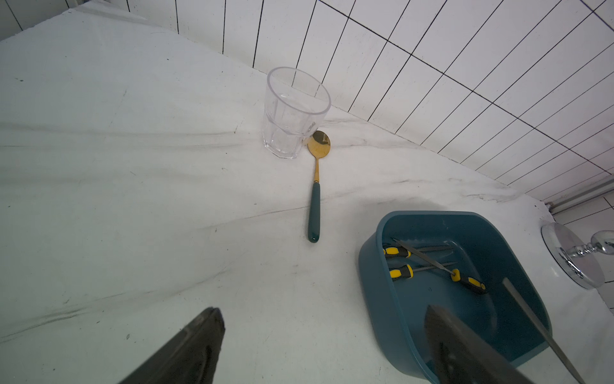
Ranking pixel (539, 300) and pixel (522, 161) by distance from the camera, which comes out farther? Reply in plain English.
Answer:
Seen from the camera, of pixel (539, 300) and pixel (522, 161) the further one is pixel (522, 161).
Estimate the true distance between pixel (547, 334) and pixel (511, 253). I need it in cm. Reply in plain English.
Answer:
distance from pixel (547, 334) to pixel (511, 253) is roughly 9.4 centimeters
Estimate the camera's range to pixel (240, 220). I need it in cm. Reply in plain English.
Answer:
The depth at pixel (240, 220) is 24.7 centimeters.
What depth would a depth sensor at the camera report for pixel (547, 334) in cm? Reply in plain English.
Answer:
The camera sees pixel (547, 334) at a depth of 24.8 centimeters.
